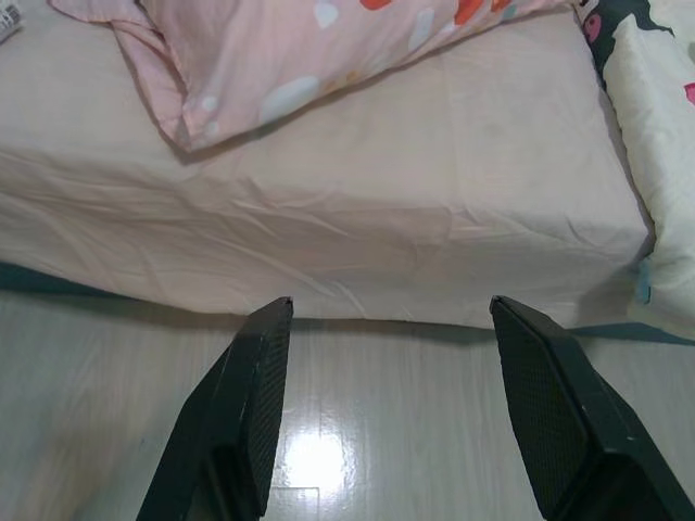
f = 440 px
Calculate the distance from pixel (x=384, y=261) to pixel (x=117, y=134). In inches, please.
Around 12.4 inches.

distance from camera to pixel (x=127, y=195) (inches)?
Around 16.9 inches.

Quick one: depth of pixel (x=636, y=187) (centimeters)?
Around 55.1 centimeters.

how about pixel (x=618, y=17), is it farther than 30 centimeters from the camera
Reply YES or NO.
YES.

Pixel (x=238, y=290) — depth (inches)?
Around 21.9 inches.

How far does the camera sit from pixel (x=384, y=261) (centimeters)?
Around 54.1 centimeters.

